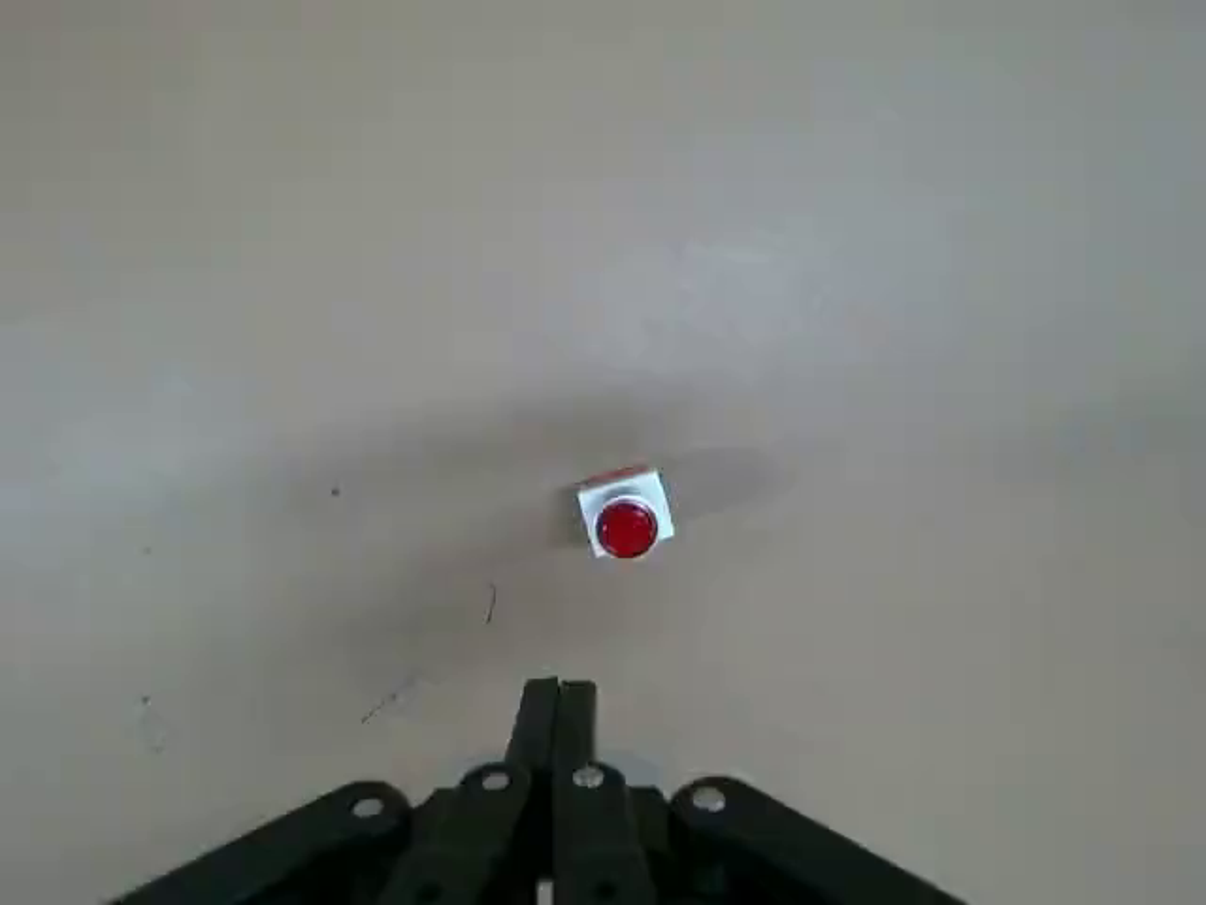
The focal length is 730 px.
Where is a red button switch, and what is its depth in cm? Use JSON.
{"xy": [626, 528], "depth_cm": 28.6}
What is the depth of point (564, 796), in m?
0.105
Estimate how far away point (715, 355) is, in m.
0.354
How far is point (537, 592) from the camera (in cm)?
37.2
